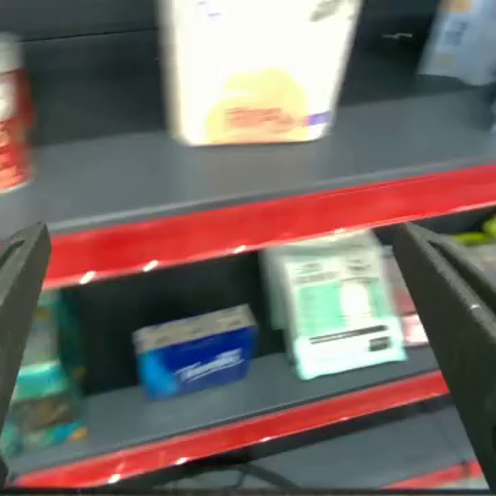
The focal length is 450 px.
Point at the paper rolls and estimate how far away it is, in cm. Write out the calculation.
Position in the image: (258, 69)
Opposite edges: (164, 73), (345, 73)
Size in pixels = 345 - 164 = 181 px
Real size: about 17.1 cm
Depth = focal length * real size / size in pixels = 450 * 17.1 / 181 = 42.5 cm
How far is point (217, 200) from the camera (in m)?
0.387
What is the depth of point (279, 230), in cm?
40.6
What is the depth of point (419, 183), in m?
0.410
